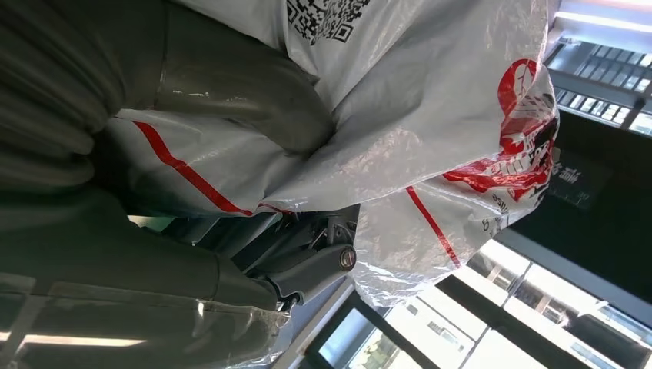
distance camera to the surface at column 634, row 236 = 267 millimetres
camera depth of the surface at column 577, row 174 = 303 millimetres
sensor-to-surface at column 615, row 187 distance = 288 millimetres
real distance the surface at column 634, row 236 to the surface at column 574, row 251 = 45 millimetres
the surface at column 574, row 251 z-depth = 276 millimetres
